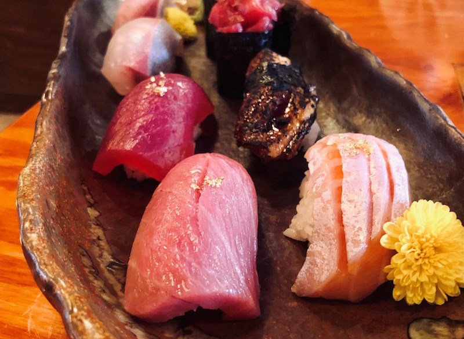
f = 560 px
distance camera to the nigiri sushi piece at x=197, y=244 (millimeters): 172
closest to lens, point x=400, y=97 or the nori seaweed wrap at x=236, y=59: point x=400, y=97
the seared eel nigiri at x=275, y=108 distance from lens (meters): 0.21
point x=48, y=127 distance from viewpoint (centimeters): 20
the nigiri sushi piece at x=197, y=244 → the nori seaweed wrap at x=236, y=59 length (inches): 4
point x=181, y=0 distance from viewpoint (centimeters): 31
